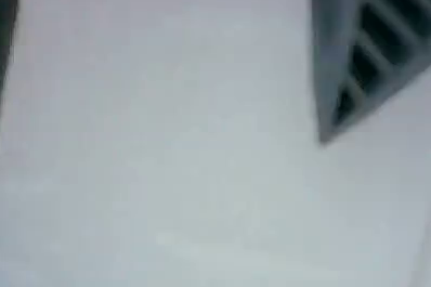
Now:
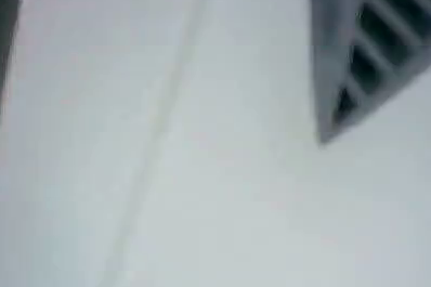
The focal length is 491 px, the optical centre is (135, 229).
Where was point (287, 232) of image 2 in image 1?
[165, 170]
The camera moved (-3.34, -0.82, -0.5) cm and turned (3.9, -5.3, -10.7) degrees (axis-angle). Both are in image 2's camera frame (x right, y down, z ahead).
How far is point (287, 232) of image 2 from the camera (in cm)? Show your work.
In image 1: (165, 170)
Lens distortion: small
Corrected for the turn = (165, 170) rotated by (-3.9, 5.3, 10.7) degrees = (218, 214)
Parallax in x = 218 - 287 = -69 px
Pixels from centre = 218 - 135 = 83 px
Depth = (focal length × move right - pixels from centre × move ahead) / parallax = (491 × (-3.34) - 83 × (-0.5)) / (-69) = (-1639.94 - (-41.5)) / (-69) = -1598.44 / (-69) = 23.2 cm
